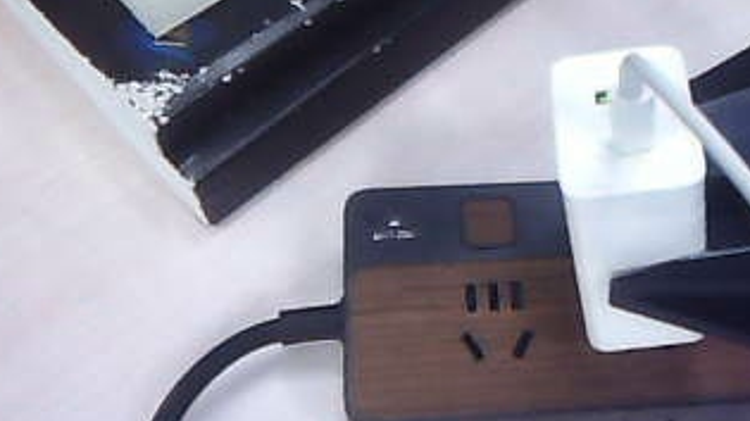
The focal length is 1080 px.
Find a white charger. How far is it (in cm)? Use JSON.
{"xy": [627, 198], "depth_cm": 23.6}
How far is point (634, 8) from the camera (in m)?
0.401
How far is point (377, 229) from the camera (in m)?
0.314
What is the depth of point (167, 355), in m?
0.323
